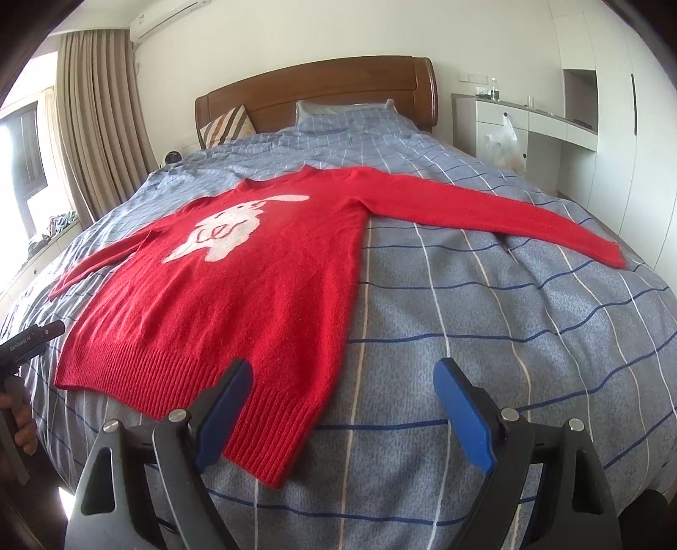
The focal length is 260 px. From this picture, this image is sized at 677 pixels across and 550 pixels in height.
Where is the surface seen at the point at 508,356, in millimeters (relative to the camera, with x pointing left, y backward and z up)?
(-94, -122, -37)

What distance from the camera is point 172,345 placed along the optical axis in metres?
0.14

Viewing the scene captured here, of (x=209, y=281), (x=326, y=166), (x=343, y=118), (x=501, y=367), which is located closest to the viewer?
(x=501, y=367)

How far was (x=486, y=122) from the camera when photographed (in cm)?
111.7

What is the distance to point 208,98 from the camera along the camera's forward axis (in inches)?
53.76

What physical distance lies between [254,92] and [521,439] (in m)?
2.04

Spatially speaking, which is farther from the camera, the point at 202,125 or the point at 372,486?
the point at 202,125

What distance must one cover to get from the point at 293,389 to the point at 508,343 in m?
0.12

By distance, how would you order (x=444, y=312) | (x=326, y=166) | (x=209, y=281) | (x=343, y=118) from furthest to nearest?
(x=343, y=118) → (x=326, y=166) → (x=209, y=281) → (x=444, y=312)

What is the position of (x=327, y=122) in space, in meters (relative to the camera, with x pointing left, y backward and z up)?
(0.080, -1.229, 0.931)

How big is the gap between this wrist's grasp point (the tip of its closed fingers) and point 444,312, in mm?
71

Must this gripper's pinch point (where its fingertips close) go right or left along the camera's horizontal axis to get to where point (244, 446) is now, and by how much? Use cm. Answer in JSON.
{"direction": "left", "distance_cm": 4.8}

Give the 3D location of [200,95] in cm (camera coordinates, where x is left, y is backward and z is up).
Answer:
(112.0, -139.3, 154.1)

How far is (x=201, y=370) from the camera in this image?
0.13 m

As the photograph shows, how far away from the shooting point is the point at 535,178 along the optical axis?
150.5 centimetres

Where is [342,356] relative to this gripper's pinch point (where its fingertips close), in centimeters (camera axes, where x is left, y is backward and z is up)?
(0.1, -0.7, 0.2)

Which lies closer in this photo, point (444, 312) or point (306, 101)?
point (444, 312)

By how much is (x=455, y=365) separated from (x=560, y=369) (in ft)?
0.26

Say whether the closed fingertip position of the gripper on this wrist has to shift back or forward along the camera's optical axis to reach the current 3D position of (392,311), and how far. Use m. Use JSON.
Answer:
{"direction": "forward", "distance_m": 0.029}

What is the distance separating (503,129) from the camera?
1111 millimetres

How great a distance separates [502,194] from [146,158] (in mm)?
2696

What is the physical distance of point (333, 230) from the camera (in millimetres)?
243

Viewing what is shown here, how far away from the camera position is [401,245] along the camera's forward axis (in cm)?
21.8

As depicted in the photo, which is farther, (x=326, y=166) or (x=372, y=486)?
(x=326, y=166)

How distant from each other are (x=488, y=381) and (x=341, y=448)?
7.9 cm

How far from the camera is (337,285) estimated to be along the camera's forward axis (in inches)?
6.91

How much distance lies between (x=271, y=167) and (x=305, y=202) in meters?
0.40
